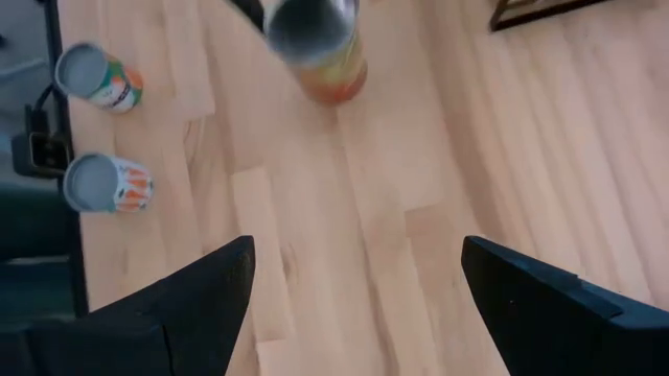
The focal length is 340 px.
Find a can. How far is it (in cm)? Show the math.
Pixel: (94, 77)
Endpoints: (90, 102), (108, 54)
Size in the image = √((108 − 90)² + (102 − 54)²) = 51 px
Real size ≈ 5.6 cm
Depth = focal length × real size / size in the image = 340 × 5.6 / 51 = 37.3 cm
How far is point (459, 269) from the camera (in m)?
0.345
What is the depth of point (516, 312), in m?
0.082
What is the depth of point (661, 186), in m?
0.329
